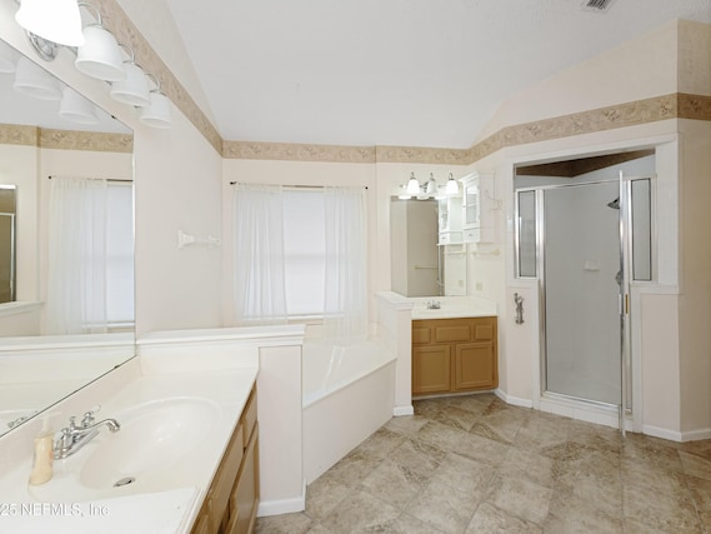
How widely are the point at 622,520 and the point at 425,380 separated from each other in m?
1.53

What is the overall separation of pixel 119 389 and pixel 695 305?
3.50 m

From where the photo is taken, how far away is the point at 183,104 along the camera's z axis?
7.11 ft

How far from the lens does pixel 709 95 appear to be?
2.15m

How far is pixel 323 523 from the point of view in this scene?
1.65 meters

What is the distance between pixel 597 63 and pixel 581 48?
0.21 meters

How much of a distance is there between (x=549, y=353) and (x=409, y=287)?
1441mm

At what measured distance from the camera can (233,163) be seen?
10.6 ft

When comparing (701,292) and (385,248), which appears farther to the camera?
(385,248)

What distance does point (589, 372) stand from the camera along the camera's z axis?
8.90ft

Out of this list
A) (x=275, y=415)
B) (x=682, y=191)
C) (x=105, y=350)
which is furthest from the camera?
(x=682, y=191)

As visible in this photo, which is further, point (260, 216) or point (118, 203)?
point (260, 216)

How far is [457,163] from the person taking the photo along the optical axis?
3.52 m

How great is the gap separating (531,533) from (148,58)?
3.06 meters

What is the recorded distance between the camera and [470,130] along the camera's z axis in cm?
323

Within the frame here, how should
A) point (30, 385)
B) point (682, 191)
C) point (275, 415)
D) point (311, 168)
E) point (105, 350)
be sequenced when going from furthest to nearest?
point (311, 168)
point (682, 191)
point (275, 415)
point (105, 350)
point (30, 385)

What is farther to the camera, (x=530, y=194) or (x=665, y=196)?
(x=530, y=194)

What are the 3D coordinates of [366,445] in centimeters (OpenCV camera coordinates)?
(9, 128, 230)

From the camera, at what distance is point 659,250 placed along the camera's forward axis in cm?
227

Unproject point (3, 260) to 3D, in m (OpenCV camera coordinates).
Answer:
(-0.93, -0.02, 0.90)

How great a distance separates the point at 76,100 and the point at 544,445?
3.12 meters

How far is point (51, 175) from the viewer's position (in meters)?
1.05

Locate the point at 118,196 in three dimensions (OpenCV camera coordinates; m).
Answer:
(-0.98, -0.29, 1.40)
